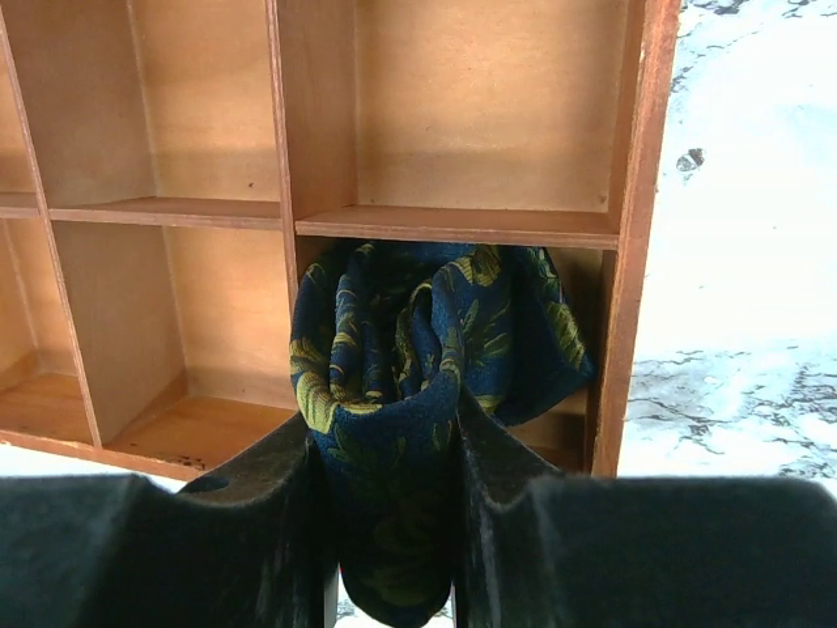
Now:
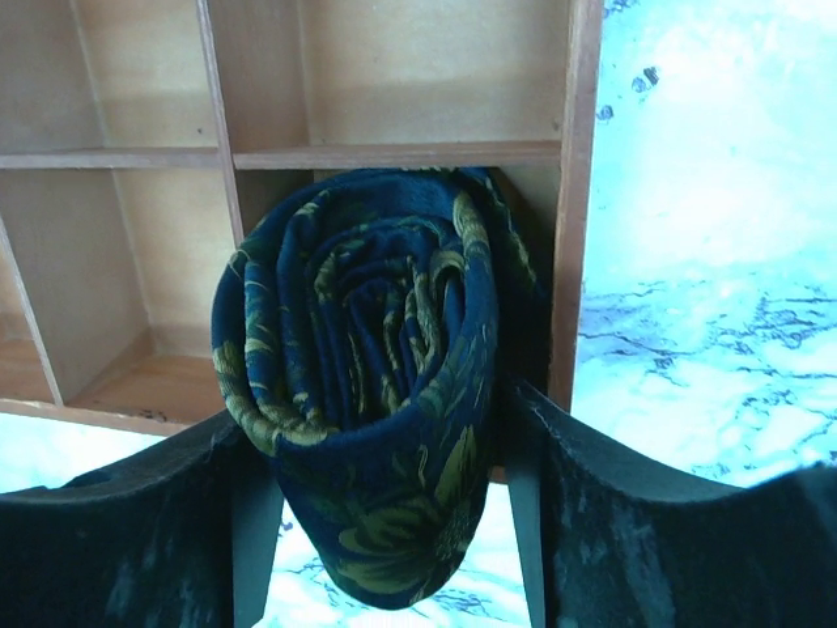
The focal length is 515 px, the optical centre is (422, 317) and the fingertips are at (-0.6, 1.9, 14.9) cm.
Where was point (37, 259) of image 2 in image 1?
[89, 303]
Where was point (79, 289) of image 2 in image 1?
[124, 333]
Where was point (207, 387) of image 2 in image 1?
[240, 433]
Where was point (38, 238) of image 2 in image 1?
[91, 284]
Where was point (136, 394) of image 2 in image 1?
[172, 438]
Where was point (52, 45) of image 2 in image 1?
[117, 100]
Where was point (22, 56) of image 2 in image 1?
[91, 113]
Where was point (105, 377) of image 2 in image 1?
[141, 419]
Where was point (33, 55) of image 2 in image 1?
[100, 111]
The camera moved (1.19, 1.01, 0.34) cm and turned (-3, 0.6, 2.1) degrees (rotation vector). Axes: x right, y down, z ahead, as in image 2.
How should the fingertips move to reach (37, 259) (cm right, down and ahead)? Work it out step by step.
Same point in image 1: (89, 303)
Lens distortion: small
Corrected for the turn = (89, 303) rotated by (3, -0.6, -2.1) degrees = (80, 288)
Disparity in x = 80 − 37 = 43 px
Pixels from centre = 80 − 422 = -342 px
Depth = (focal length × move right − pixels from centre × move ahead) / disparity = (515 × 1.19 − (-342) × 0.34) / 43 = (612.85 − (-116.28)) / 43 = 729.13 / 43 = 17.0 cm
Right of the camera ≈ -12.9 cm
Down from the camera ≈ -2.0 cm
From the fingertips = (right, down, depth) − fingertips = (-12.9, -2.0, 17.0) − (-0.6, 1.9, 14.9) = (-12.3, -3.9, 2.1) cm
Would closing now pinch that exact spot? no
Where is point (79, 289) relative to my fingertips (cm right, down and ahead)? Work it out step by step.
Same point in image 1: (124, 333)
Lens distortion: small
Corrected for the turn = (124, 333) rotated by (3, -0.6, -2.1) degrees = (117, 317)
Disparity in x = 117 − 79 = 38 px
Pixels from centre = 117 − 422 = -305 px
Depth = (focal length × move right − pixels from centre × move ahead) / disparity = (515 × 1.19 − (-305) × 0.34) / 38 = (612.85 − (-103.7)) / 38 = 716.55 / 38 = 18.9 cm
Right of the camera ≈ -12.8 cm
Down from the camera ≈ -1.0 cm
From the fingertips = (right, down, depth) − fingertips = (-12.8, -1.0, 18.9) − (-0.6, 1.9, 14.9) = (-12.2, -2.9, 4.0) cm
Would closing now pinch that exact spot? no
